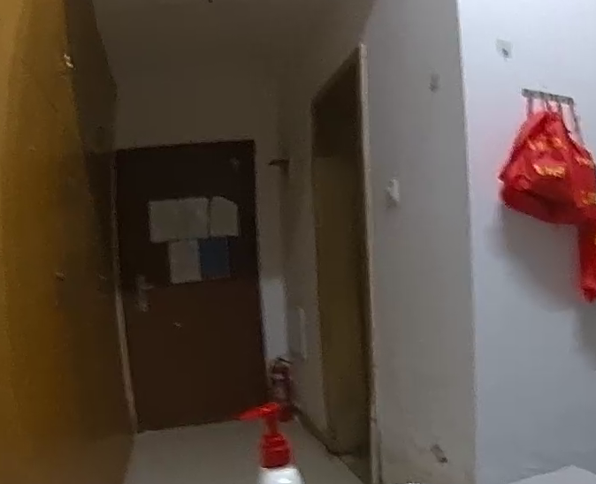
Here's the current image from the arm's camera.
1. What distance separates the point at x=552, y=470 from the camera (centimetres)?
149.9 cm
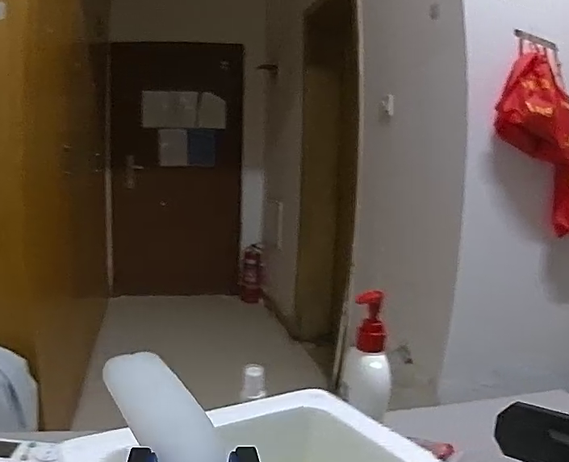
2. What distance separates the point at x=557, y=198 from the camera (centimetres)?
153.9 cm
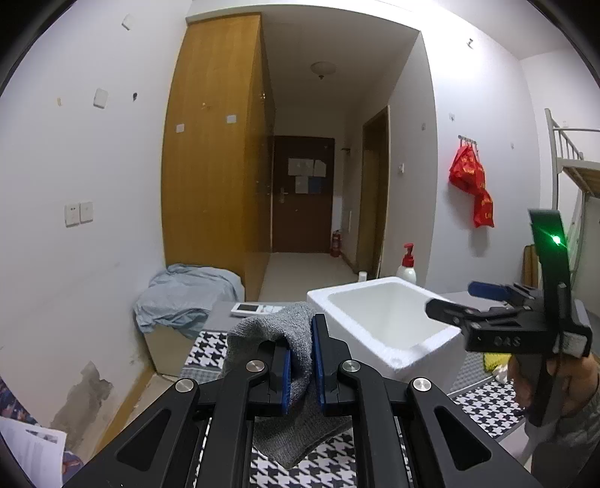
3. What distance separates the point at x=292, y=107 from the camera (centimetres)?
335.5 cm
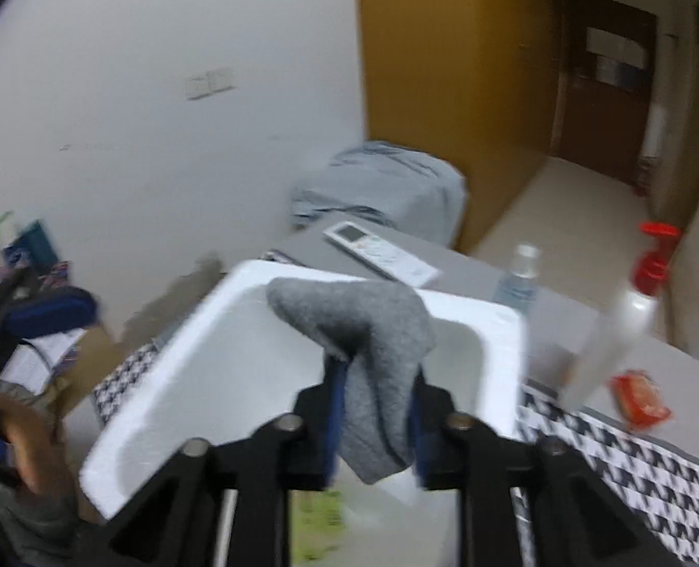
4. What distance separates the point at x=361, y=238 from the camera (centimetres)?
47.5 cm
